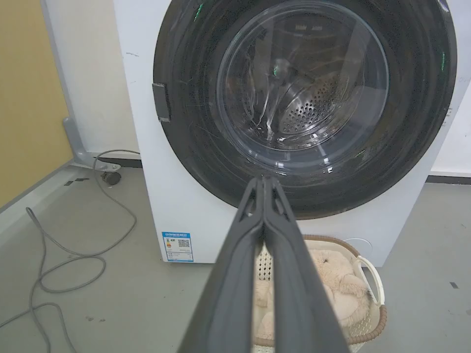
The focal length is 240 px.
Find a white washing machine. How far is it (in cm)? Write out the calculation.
Position in the image: (302, 91)
Edge pixels: (136, 133), (446, 133)
Size in the image = 446 − 136 = 310 px
Physical size ≈ 60.3 cm
Distance = focal length × physical size / size in the image = 240 × 60.3 / 310 = 46.7 cm
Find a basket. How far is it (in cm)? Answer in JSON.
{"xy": [368, 329], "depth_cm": 43.9}
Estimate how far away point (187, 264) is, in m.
0.678
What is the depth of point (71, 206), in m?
0.855
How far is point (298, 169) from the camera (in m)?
0.524
